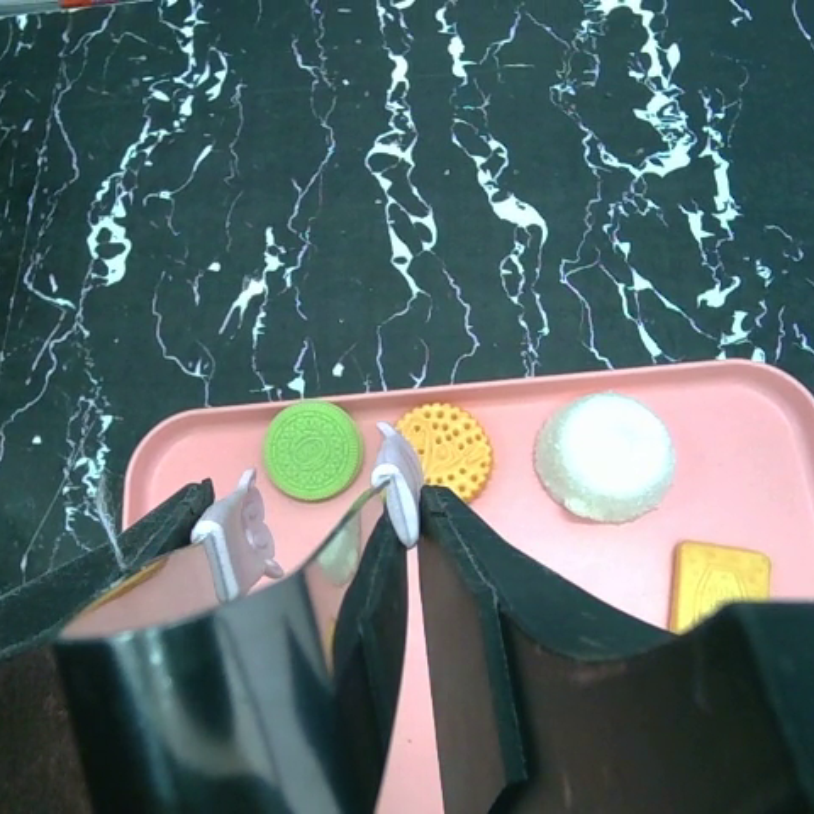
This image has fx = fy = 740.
- Printed on a clear overhead transparency and flipped over, which side of the yellow dotted biscuit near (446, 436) would the round green pastry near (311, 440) show up on, left or right?
- right
- If I tell a helper to swap the round green pastry with the yellow dotted biscuit, in which direction would they carry the yellow dotted biscuit across the image, left or right?
- left
